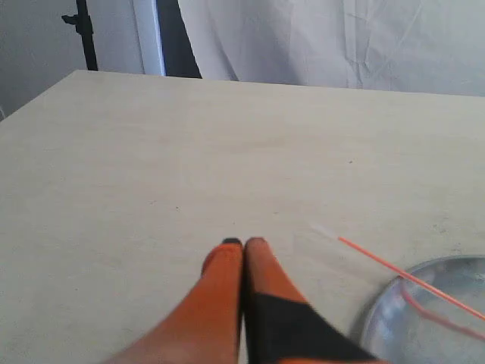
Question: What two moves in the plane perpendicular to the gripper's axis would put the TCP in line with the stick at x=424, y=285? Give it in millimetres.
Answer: right by 147 millimetres and down by 128 millimetres

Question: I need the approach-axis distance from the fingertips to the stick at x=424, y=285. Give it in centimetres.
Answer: approx. 15.2 centimetres

